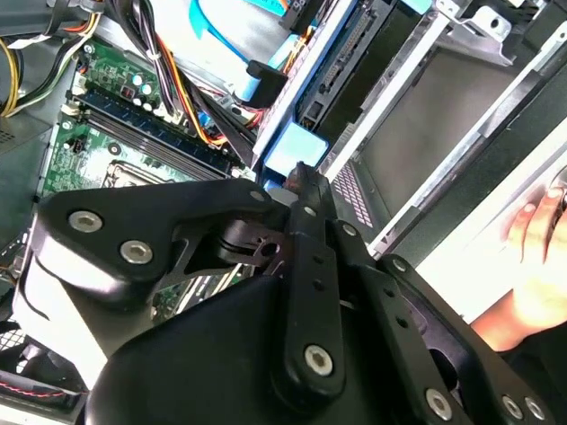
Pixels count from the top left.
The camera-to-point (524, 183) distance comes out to 0.361 metres.
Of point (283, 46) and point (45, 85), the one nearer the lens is point (283, 46).
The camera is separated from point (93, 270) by 0.064 metres.
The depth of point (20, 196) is 0.328 metres.
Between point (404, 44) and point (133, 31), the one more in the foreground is point (404, 44).
